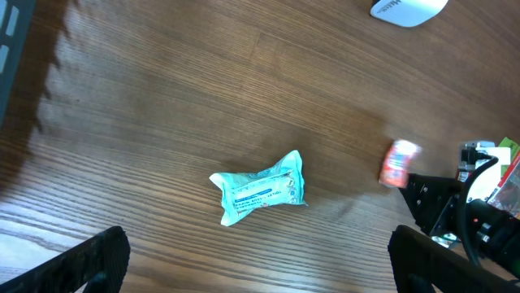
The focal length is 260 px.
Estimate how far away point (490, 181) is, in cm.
32.7
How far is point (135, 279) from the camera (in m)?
0.350
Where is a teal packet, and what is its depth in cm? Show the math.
Position in the image: (270, 187)
Opposite edges: (221, 199), (301, 176)
Size in the image = √((301 - 221)² + (199 - 176)²) = 83 px
Actual size ≈ 10.8 cm
Depth = focal length × actual size / size in the image = 260 × 10.8 / 83 = 33.8 cm
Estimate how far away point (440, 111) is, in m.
0.451
